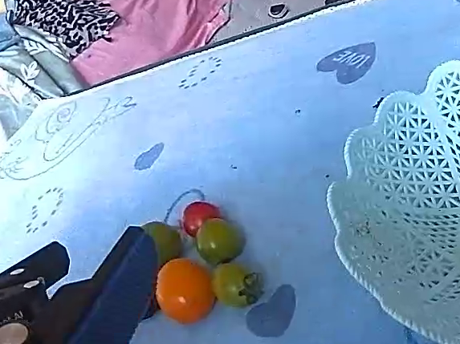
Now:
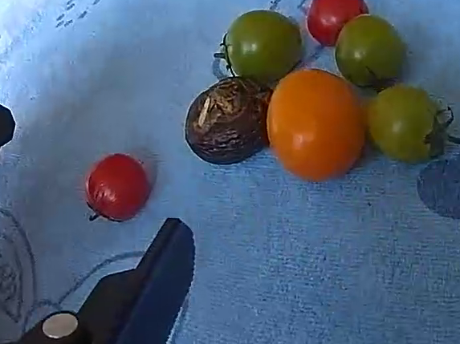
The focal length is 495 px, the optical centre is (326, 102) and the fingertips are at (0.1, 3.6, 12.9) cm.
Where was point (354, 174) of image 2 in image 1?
[208, 318]
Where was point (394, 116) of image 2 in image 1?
[226, 282]
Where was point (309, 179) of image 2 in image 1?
[182, 323]
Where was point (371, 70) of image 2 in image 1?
[221, 253]
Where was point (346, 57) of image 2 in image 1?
[204, 247]
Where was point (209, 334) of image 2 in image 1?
out of view
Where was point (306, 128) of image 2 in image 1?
[178, 294]
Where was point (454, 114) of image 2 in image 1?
[262, 275]
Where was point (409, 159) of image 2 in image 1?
[240, 305]
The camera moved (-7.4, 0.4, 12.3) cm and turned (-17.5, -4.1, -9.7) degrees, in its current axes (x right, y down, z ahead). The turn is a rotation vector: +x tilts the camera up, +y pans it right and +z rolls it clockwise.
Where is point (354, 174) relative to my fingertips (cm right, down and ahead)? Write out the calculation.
In image 1: (208, 318)
Lens distortion: too large to triangulate
Estimated depth ≈ 18.4 cm
Right of the camera = (x - centre x) * depth / focal length = (354 - 326) * 18.4 / 495 = 1.0 cm
Down from the camera = (y - centre y) * depth / focal length = (174 - 102) * 18.4 / 495 = 2.7 cm
Offset = (right, down, depth) - fingertips = (1.0, 2.7, 18.4) - (0.1, 3.6, 12.9) = (0.9, -0.9, 5.5) cm
If I closed now, would that point be between the fingertips? no
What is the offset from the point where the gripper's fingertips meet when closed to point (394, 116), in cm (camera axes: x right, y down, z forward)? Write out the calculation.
In image 1: (226, 282)
Lens distortion: too large to triangulate
Estimated depth ≈ 17.0 cm
Right of the camera = (x - centre x) * depth / focal length = (394 - 326) * 17.0 / 495 = 2.3 cm
Down from the camera = (y - centre y) * depth / focal length = (116 - 102) * 17.0 / 495 = 0.5 cm
Offset = (right, down, depth) - fingertips = (2.3, 0.5, 17.0) - (0.1, 3.6, 12.9) = (2.2, -3.1, 4.1) cm
If I closed now, would that point be between the fingertips? no
